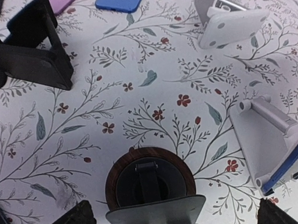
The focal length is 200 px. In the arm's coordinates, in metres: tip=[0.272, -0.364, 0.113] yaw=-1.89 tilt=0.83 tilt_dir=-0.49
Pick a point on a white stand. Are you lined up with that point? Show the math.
White stand: at (264, 134)
Spot straight below the gripper: (168, 209)
Error right in the picture ≈ 0.135 m
Error up in the picture ≈ 0.075 m
Picture right, in the arm's axes = (cos(yaw), sin(yaw)) = (cos(-1.89), sin(-1.89)) = (-0.314, -0.949)
Picture up, in the arm's axes = (-sin(yaw), cos(yaw)) = (0.949, -0.314)
Move = error right · picture right + error up · picture up = 0.135 · (-0.314, -0.949) + 0.075 · (0.949, -0.314) = (0.029, -0.152) m
Target = tip + move = (0.272, -0.364) + (0.029, -0.152) = (0.301, -0.516) m
Distance to move = √(0.029² + (-0.152)²) = 0.155 m
Lined up (within 0.02 m)? 0.155 ≥ 0.02, so no
